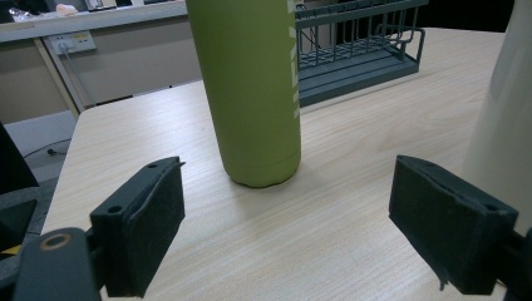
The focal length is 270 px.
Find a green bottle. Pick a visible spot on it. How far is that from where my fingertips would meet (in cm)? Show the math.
Where the fingertips would meet: at (289, 168), depth: about 11.4 cm
Green bottle: at (242, 29), depth: about 16.2 cm
Forward = object depth - fingertip depth = 16.2 - 11.4 = 4.8 cm
Right of the fingertips: about -2.3 cm
Down from the fingertips: about -8.0 cm
Distance = sqrt(forward^2 + right^2 + down^2) = sqrt(4.8^2 + (-2.3)^2 + (-8.0)^2) = 9.6 cm
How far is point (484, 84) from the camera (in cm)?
35.9
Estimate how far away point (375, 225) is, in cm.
18.4
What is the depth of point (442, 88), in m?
0.363
